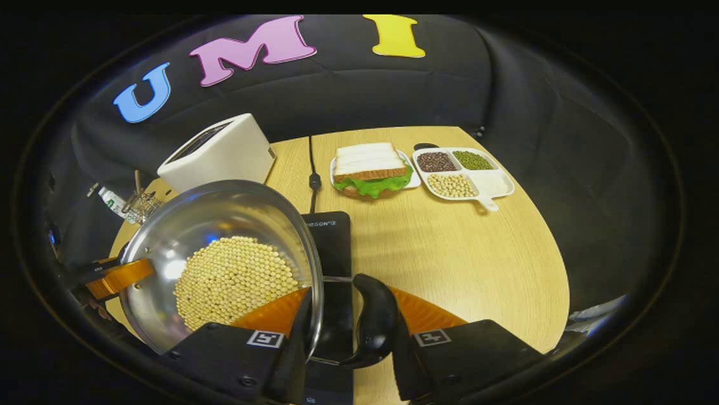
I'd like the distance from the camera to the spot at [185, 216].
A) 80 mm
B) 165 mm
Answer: B
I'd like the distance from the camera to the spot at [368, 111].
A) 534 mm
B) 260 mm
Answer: A
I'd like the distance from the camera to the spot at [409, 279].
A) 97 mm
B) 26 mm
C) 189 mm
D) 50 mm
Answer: C
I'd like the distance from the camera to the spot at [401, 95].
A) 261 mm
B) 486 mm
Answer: B
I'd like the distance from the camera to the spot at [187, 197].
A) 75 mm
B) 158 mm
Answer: B
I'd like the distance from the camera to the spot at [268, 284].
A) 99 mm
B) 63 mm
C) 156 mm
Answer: C
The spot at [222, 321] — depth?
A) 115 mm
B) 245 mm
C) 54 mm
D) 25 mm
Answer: A
